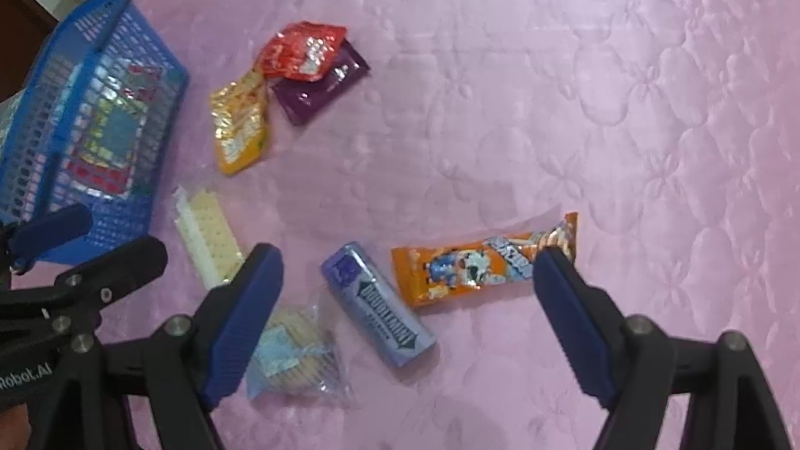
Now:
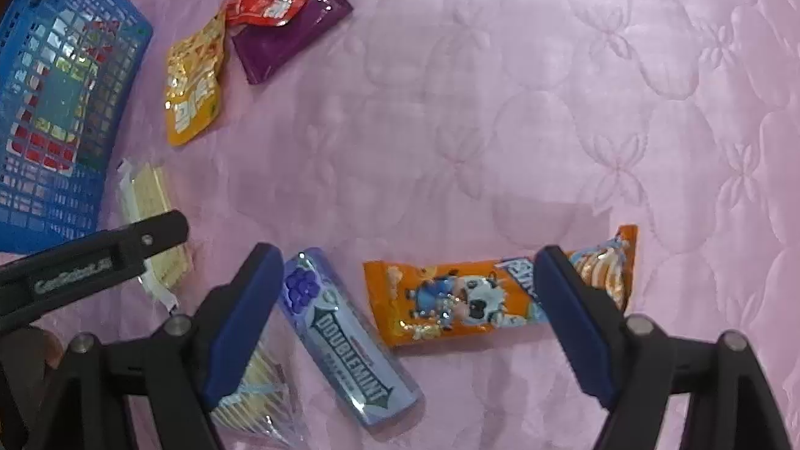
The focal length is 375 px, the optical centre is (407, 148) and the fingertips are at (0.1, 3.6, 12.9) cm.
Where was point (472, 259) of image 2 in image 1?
[467, 240]
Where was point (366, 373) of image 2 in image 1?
[398, 324]
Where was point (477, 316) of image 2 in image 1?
[472, 277]
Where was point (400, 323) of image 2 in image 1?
[420, 287]
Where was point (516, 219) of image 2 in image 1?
[495, 213]
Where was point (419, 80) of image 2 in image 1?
[423, 122]
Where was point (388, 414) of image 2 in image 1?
[415, 354]
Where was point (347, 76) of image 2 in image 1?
[369, 120]
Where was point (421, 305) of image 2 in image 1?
[434, 273]
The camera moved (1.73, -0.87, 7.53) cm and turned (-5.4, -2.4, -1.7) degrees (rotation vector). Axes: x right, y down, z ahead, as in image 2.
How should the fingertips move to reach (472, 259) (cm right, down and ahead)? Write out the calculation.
In image 1: (467, 240)
Lens distortion: small
Without the rotation = (467, 240) rotated by (5.4, 2.4, 1.7) degrees = (480, 206)
Disparity in y = 206 - 259 = -53 px
Pixels from centre = 206 - 148 = 58 px
Depth = (focal length * move down - pixels from centre * move ahead) / disparity = (375 * (-0.87) - 58 * 7.53) / (-53) = (-326.25 - 436.74) / (-53) = -762.99 / (-53) = 14.4 cm
Right of the camera: about 2.6 cm
Down from the camera: about 4.4 cm
From the fingertips = (right, down, depth) - fingertips = (2.6, 4.4, 14.4) - (0.1, 3.6, 12.9) = (2.5, 0.8, 1.5) cm
If I closed now, would that point be between the fingertips? maybe
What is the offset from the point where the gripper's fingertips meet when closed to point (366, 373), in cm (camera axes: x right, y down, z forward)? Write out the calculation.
In image 1: (398, 324)
Lens distortion: too large to triangulate
Estimated depth: about 12.7 cm
Right of the camera: about -1.6 cm
Down from the camera: about 8.8 cm
From the fingertips = (right, down, depth) - fingertips = (-1.6, 8.8, 12.7) - (0.1, 3.6, 12.9) = (-1.7, 5.2, -0.2) cm
If I closed now, would that point be between the fingertips? no
